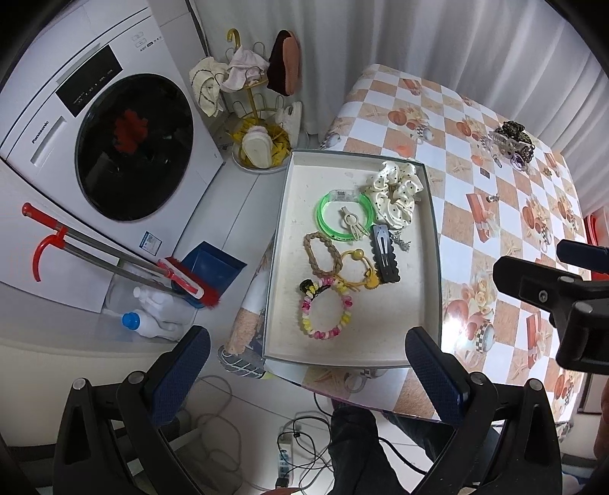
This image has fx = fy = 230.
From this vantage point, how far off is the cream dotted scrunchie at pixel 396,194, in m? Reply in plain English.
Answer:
The estimated depth of the cream dotted scrunchie at pixel 396,194 from the camera is 0.303 m.
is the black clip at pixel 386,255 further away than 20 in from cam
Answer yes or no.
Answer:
No
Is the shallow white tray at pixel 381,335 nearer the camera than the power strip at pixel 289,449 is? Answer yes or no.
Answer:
Yes
